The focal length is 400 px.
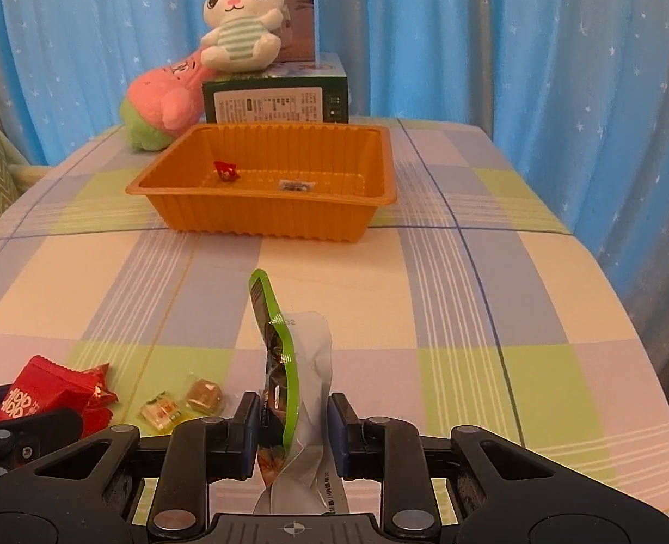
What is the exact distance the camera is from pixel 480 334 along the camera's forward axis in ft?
1.077

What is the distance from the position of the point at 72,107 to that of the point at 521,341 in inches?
53.37

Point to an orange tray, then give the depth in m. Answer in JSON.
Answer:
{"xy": [262, 211], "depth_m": 0.388}

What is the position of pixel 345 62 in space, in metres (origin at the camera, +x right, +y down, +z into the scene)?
(0.029, -0.410, 0.724)

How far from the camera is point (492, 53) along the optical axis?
2.116 ft

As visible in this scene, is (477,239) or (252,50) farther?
(252,50)

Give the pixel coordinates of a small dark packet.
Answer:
(296, 185)

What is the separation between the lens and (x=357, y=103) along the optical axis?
0.780 metres

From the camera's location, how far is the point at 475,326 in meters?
0.335

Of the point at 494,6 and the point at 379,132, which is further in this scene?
the point at 494,6

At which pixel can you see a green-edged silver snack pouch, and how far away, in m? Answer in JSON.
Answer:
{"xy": [278, 364], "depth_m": 0.133}

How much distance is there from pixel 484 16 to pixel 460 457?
771 mm

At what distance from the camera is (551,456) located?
0.237 meters

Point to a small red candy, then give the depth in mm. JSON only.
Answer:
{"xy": [227, 170], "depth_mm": 501}

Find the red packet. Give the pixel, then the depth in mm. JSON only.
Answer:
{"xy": [33, 391], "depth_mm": 139}

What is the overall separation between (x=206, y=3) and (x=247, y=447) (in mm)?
626

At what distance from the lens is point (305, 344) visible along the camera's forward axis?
0.444 ft

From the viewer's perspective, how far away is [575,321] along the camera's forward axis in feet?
1.117

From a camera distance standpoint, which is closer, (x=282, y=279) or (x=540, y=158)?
(x=282, y=279)

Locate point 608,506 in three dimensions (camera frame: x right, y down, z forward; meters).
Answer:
(0.050, 0.040, 0.051)

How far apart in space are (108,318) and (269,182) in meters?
0.274

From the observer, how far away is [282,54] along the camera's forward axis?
0.600m
